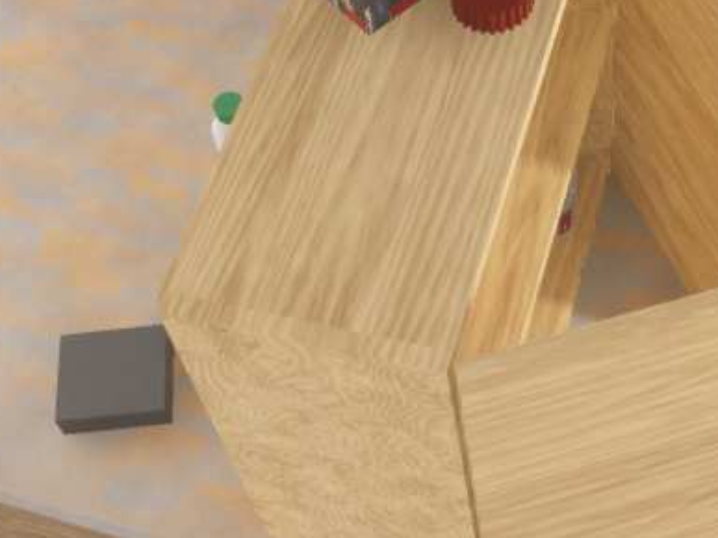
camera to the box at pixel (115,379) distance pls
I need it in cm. Approximately 137 cm.
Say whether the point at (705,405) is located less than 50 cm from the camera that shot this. No.
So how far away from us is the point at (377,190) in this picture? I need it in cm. Approximately 93 cm.
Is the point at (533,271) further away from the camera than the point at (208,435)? No.
